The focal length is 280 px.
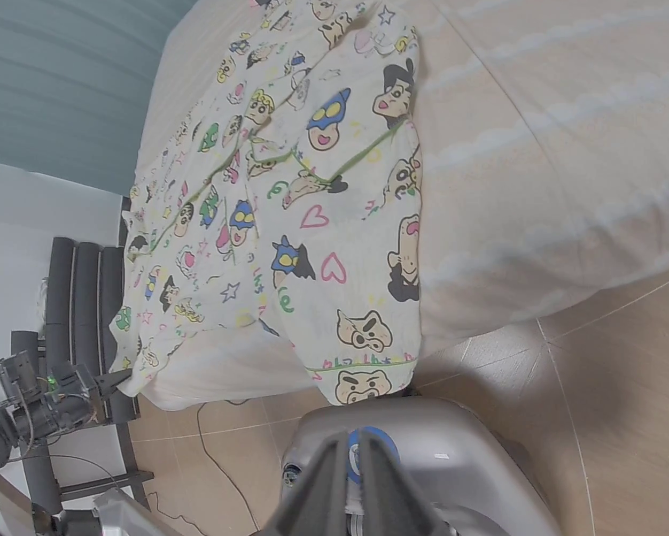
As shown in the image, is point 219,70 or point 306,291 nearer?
point 306,291

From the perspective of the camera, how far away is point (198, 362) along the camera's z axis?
312mm

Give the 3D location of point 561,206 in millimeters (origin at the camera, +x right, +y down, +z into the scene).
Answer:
(143, -42, 143)

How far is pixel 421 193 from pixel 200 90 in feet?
1.746

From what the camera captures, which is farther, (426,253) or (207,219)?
(207,219)

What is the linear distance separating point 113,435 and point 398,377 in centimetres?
221.9

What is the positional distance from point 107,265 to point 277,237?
6.666 feet

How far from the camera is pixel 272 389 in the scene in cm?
30.9

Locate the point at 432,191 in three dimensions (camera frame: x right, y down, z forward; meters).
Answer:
(0.069, -0.055, 0.188)

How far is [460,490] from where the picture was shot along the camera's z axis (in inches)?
10.95

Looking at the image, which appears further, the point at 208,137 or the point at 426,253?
the point at 208,137

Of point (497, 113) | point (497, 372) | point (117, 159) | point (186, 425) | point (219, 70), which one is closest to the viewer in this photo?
point (497, 113)

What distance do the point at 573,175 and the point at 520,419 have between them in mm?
512

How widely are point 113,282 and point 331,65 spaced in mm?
2034

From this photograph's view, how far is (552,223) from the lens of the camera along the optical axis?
0.147 m

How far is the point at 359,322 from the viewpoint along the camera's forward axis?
0.706 ft

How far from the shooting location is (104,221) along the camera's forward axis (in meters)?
1.739

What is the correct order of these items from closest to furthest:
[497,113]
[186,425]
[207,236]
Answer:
[497,113]
[207,236]
[186,425]

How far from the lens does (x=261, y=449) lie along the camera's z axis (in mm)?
808

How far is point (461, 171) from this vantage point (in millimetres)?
179

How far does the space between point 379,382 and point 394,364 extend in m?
0.023

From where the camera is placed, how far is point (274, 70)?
1.033ft

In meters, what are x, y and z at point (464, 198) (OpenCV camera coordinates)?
(0.088, -0.049, 0.177)
